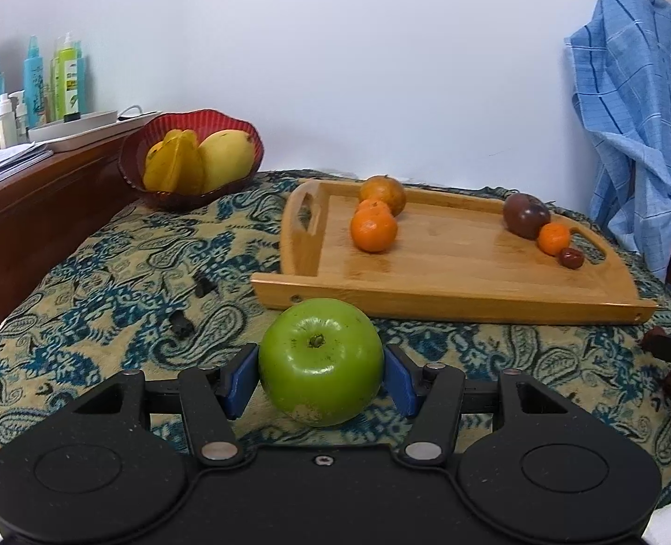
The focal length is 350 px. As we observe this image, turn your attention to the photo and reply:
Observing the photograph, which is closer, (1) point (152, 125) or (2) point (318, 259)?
(2) point (318, 259)

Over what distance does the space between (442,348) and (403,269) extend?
89 millimetres

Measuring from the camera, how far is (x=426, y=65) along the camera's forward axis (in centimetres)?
57.3

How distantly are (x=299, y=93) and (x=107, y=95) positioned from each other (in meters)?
0.437

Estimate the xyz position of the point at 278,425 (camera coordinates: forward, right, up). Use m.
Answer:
(0.166, -0.029, -0.079)

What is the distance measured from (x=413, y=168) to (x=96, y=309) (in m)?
0.618

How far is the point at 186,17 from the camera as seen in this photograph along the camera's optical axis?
509 mm

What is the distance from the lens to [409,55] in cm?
56.3

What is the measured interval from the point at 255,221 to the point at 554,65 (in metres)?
0.711

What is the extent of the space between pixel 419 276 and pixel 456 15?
582mm

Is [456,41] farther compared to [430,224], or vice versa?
[456,41]

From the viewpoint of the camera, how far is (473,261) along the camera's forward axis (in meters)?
0.315

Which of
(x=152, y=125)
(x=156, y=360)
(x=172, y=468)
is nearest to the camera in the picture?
(x=172, y=468)

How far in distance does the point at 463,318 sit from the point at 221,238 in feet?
0.746

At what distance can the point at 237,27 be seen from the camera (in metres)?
0.530

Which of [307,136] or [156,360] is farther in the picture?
[307,136]

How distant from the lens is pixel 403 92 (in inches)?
23.67

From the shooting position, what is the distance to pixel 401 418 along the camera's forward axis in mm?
176

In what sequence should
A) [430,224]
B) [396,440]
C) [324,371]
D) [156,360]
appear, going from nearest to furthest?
[324,371]
[396,440]
[156,360]
[430,224]

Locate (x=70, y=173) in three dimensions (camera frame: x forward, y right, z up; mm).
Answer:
(341, -342, 127)

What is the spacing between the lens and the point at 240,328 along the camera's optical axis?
22.2 centimetres

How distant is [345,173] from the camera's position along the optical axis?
2.227ft

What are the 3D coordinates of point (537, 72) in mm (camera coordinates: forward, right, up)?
(559, 436, 420)
